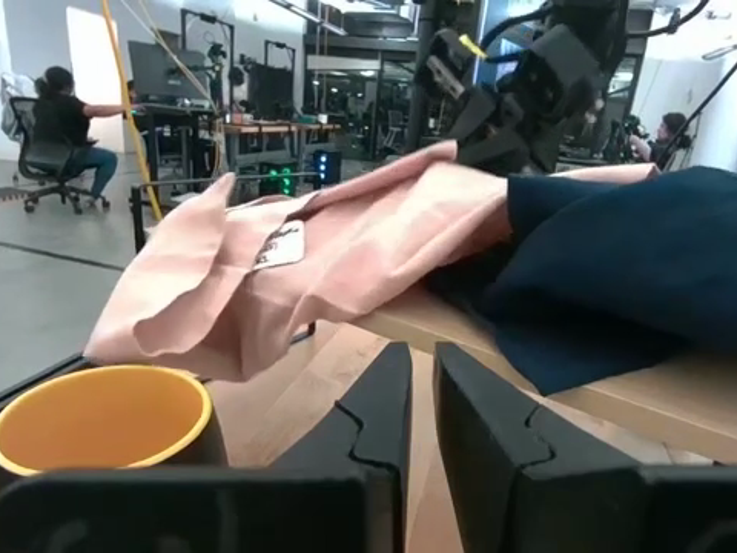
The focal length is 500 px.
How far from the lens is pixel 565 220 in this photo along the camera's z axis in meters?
0.21

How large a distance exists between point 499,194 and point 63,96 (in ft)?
13.81

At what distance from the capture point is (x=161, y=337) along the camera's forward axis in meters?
0.25

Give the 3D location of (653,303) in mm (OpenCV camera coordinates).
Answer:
(115, 11, 198)

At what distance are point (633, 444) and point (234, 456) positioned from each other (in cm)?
32.0

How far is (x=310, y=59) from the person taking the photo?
429.1 cm

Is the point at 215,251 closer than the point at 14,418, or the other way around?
the point at 14,418

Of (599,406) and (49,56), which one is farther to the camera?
(49,56)

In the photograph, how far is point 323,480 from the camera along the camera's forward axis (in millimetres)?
35

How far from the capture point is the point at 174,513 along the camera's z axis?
3.6 cm

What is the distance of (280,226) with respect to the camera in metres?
0.30

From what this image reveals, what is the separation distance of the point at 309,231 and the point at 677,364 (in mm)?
207

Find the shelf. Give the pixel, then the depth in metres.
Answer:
(619,403), 0.210 metres

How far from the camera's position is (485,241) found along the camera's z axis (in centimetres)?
26.4

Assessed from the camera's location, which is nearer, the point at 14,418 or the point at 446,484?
the point at 14,418

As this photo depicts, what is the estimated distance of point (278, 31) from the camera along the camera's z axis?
13.959 ft

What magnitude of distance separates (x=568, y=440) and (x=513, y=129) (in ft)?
1.17

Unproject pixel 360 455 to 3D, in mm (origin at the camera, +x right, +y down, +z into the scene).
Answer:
(-1, 22, 60)
